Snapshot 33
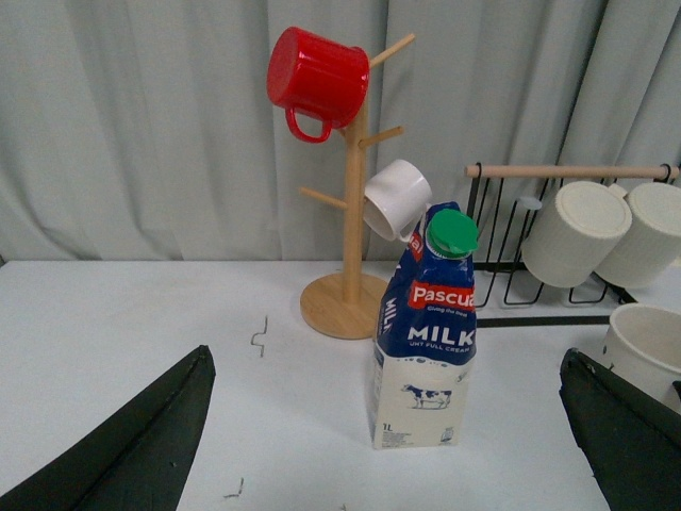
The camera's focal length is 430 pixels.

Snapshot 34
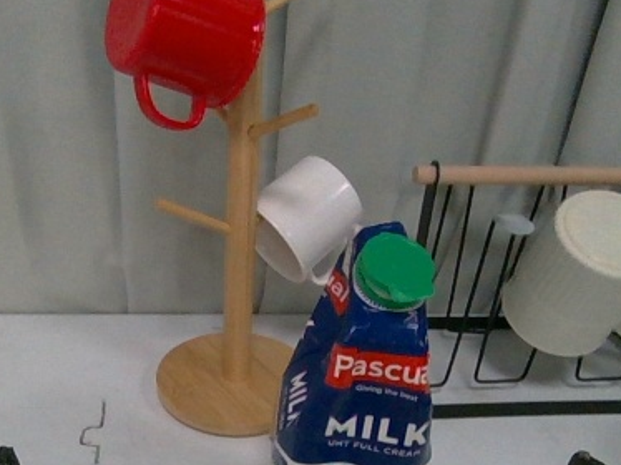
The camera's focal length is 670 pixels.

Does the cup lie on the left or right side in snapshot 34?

left

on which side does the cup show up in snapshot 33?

right

